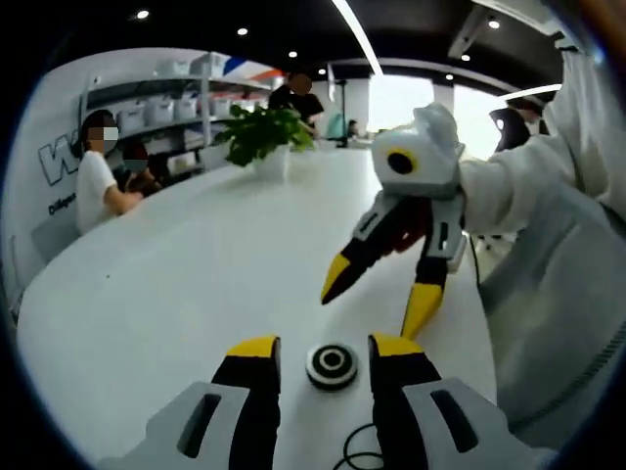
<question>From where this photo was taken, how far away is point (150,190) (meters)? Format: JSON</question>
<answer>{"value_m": 1.119}</answer>
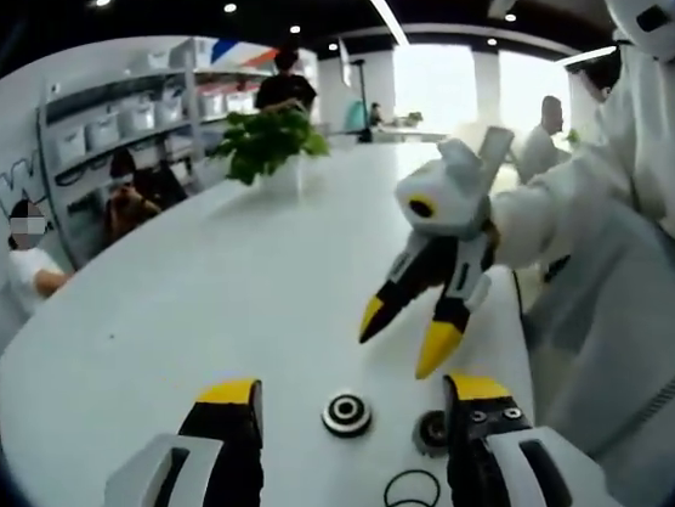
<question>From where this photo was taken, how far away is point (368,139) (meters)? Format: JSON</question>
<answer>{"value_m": 1.964}</answer>
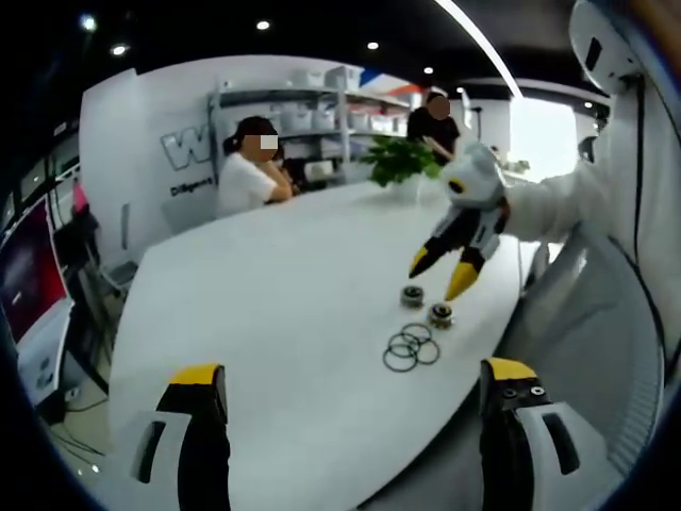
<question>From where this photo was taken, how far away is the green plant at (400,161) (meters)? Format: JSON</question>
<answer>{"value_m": 0.854}</answer>
